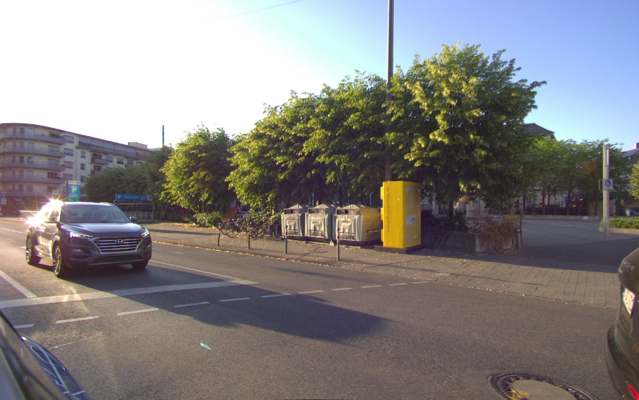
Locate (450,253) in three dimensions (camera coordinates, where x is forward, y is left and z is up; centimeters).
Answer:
(1194, -488, -191)

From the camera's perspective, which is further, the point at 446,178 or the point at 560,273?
the point at 446,178

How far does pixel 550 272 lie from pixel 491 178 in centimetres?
325

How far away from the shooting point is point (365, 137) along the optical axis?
13078 millimetres

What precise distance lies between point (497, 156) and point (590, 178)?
174ft

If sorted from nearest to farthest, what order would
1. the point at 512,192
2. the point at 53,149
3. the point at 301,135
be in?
1. the point at 512,192
2. the point at 301,135
3. the point at 53,149

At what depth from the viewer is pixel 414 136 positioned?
40.6 ft

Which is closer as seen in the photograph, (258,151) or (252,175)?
(258,151)

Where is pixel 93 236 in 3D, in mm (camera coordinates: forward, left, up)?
(7292, 4853, -809)

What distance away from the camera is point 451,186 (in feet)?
37.8

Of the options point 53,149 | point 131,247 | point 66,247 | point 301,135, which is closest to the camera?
point 66,247

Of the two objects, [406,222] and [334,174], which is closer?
[406,222]

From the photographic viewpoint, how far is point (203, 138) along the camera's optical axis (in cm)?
2645

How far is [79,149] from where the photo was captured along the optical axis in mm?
77451

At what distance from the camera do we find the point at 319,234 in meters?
13.8

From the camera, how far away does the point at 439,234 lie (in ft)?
39.9

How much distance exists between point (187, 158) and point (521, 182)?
22.3 metres

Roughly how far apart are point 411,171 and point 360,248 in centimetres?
340

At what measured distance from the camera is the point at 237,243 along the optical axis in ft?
51.0

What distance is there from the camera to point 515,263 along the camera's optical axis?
993 centimetres

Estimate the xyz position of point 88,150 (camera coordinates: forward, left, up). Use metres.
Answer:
(78.99, 53.79, 11.12)

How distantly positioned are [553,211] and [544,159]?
6892 centimetres

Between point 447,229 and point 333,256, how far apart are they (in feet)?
15.1
